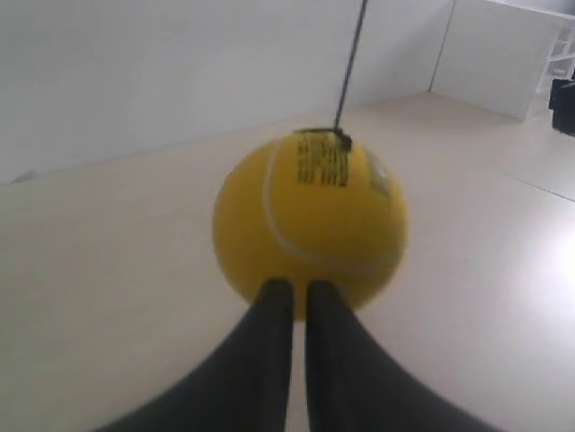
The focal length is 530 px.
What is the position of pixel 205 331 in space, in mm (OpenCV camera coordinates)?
(-63, 89, 418)

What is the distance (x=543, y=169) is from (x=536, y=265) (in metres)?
0.35

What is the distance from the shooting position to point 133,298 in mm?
444

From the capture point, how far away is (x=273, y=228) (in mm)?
131

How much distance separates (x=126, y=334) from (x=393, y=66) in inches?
32.35

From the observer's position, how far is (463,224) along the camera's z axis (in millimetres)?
640

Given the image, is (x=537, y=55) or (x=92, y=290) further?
(x=537, y=55)

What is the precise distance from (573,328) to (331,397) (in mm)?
489

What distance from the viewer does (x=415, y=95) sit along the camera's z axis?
118.6 cm

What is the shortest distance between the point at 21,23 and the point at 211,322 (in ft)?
1.10

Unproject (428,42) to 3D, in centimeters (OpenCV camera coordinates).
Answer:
(29.9, -36.7, 110.9)

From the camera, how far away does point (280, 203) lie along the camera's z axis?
13.1cm

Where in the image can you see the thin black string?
(356, 40)

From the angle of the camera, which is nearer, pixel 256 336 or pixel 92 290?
pixel 256 336

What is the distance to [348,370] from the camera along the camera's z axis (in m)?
0.08

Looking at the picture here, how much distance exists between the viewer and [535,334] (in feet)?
1.53

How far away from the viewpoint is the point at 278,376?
7.9cm

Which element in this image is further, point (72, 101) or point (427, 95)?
point (427, 95)
